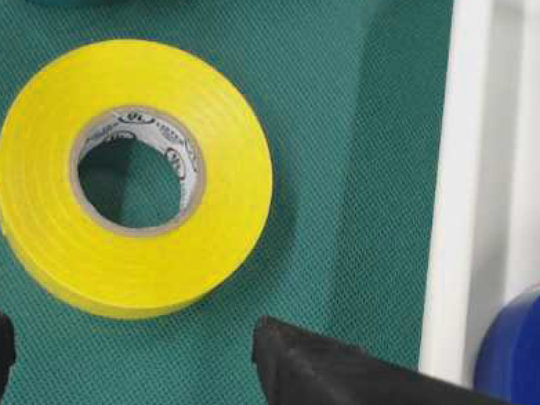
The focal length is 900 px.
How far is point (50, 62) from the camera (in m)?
0.24
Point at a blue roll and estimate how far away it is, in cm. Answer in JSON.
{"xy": [539, 351], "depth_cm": 24.4}
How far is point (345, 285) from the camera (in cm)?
25.9
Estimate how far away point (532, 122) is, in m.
0.28
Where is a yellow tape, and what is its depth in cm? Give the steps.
Position in the image: (116, 89)
Edge pixels: (133, 40), (133, 317)
Apparent span = 317 − 40 = 277 px
Physical span ≈ 7.4 cm
Distance = focal length × physical span / apparent span = 900 × 7.4 / 277 = 24.0 cm
